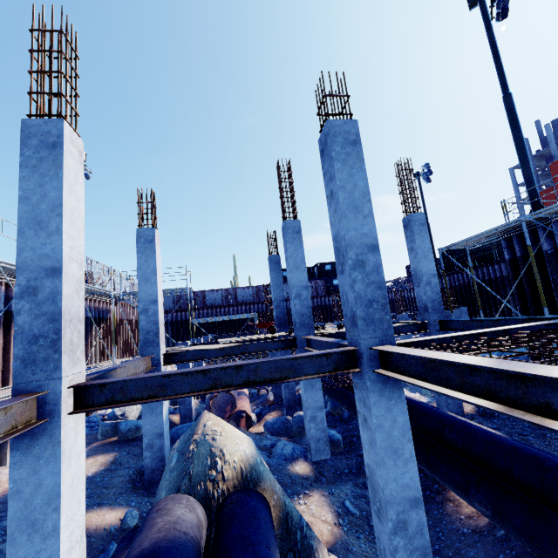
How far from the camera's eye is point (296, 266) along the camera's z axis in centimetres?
980

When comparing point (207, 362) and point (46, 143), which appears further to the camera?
point (207, 362)

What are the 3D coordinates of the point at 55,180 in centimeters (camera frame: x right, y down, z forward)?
(-343, -152, 429)

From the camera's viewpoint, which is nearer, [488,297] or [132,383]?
[132,383]

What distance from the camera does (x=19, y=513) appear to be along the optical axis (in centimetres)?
354

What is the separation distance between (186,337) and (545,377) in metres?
33.4

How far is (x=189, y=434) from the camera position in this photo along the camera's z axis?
6387mm

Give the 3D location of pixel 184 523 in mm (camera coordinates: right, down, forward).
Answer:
(-1288, 3330, 3799)

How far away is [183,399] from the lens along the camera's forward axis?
43.1 ft

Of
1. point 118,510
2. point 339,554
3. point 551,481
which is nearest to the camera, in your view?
point 551,481

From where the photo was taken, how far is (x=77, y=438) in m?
4.08

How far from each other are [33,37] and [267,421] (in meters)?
14.7

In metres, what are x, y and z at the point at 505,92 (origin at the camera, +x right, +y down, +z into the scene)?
(9.72, -8.00, 11.99)

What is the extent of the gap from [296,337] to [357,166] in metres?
6.06

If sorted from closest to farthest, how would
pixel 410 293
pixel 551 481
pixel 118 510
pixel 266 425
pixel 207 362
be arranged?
pixel 551 481
pixel 118 510
pixel 266 425
pixel 207 362
pixel 410 293

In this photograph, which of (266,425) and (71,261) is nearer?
(71,261)

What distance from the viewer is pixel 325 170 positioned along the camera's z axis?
5.45 metres

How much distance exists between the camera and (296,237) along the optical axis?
9.99 m

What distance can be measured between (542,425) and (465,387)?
85cm

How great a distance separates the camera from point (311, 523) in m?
6.74

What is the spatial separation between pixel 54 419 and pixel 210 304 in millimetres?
32373

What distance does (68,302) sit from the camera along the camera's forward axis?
4.16m

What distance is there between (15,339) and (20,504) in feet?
6.84
